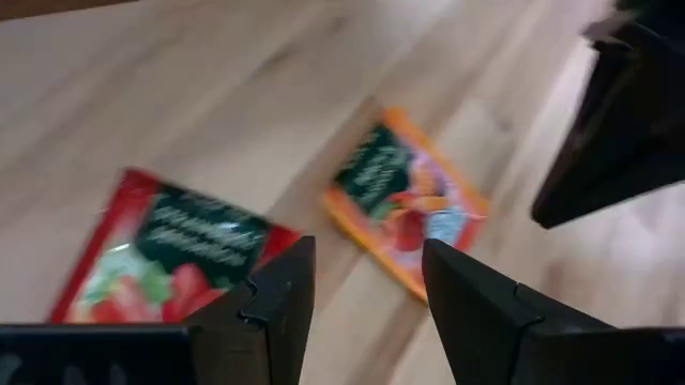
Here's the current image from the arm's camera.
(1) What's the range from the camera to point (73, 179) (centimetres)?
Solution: The depth is 11.4cm.
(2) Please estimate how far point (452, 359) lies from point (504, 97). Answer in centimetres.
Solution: About 17.3cm apart.
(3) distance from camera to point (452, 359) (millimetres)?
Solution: That's 85mm.
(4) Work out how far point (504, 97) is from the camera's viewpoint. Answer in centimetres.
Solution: The depth is 20.8cm.
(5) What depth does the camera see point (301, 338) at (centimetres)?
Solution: 8.4cm, roughly.
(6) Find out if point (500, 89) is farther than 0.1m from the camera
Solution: yes
